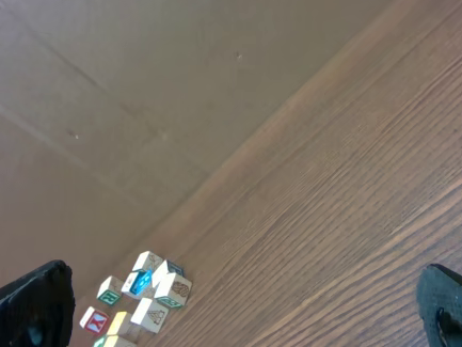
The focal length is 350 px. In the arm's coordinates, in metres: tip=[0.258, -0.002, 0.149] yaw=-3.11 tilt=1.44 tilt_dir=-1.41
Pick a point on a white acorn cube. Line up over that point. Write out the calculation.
White acorn cube: pixel (150, 313)
Going straight down, the gripper lands: below the image
Error right in the image ≈ -0.318 m
Error up in the image ≈ 0.177 m
Image right, in the arm's axes = (cos(yaw), sin(yaw)) = (cos(-3.11), sin(-3.11)) = (-1.000, -0.032)
Image up, in the arm's axes = (-sin(yaw), cos(yaw)) = (0.032, -1.000)
Move = error right * image right + error up * image up = -0.318 * (-1.000, -0.032) + 0.177 * (0.032, -1.000) = (0.324, -0.167) m
Target = tip + move = (0.258, -0.002) + (0.324, -0.167) = (0.582, -0.169) m
Distance to move = sqrt(0.324^2 + (-0.167)^2) = 0.365 m
Lined up before the move (within 0.02 m)? 0.365 >= 0.02, so no
